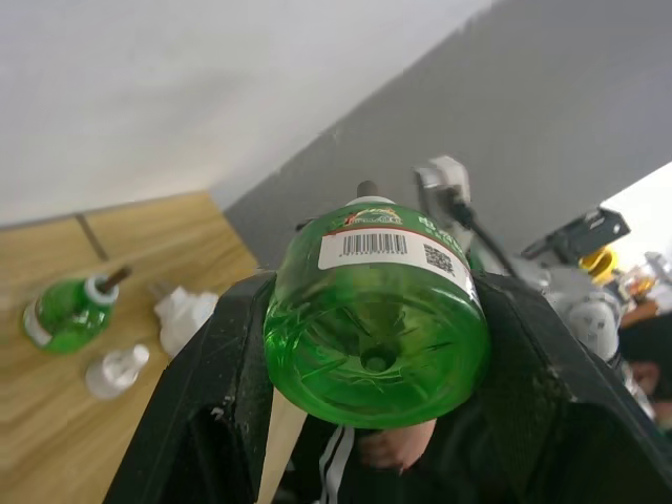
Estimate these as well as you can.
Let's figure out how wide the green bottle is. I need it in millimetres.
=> 42
